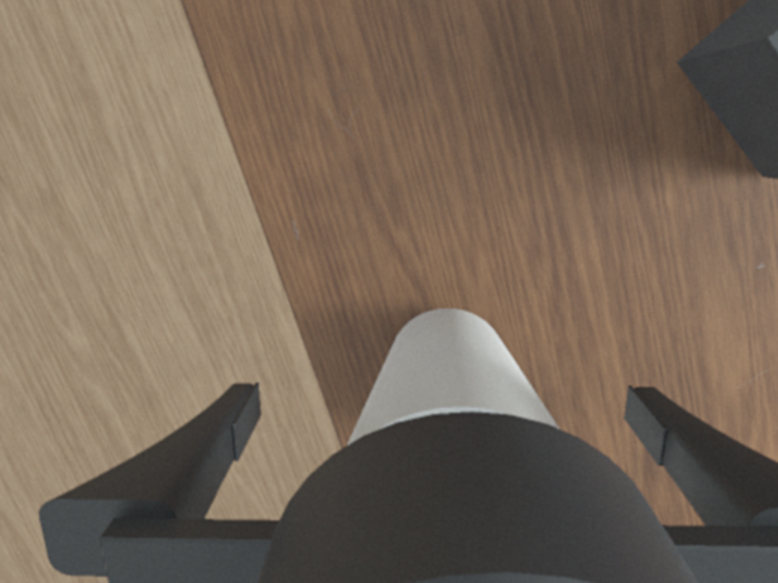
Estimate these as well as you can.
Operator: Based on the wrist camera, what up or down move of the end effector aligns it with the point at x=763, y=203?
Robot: 0.044 meters up
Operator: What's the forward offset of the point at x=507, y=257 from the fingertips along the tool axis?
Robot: 0.085 meters
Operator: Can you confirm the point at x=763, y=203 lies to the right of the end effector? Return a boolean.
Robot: true
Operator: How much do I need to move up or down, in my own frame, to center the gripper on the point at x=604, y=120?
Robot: 0.075 meters up
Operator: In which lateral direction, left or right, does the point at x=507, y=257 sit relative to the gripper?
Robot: right
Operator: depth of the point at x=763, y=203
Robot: 0.217 meters
